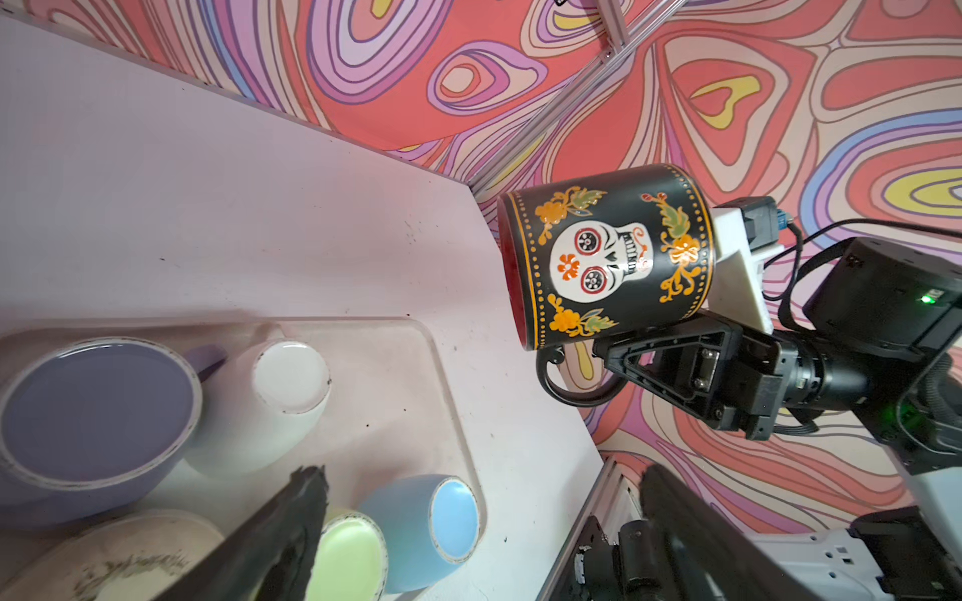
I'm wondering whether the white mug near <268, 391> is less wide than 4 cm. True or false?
false
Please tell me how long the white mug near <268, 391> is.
11.7 cm
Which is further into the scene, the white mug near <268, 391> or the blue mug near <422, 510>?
the blue mug
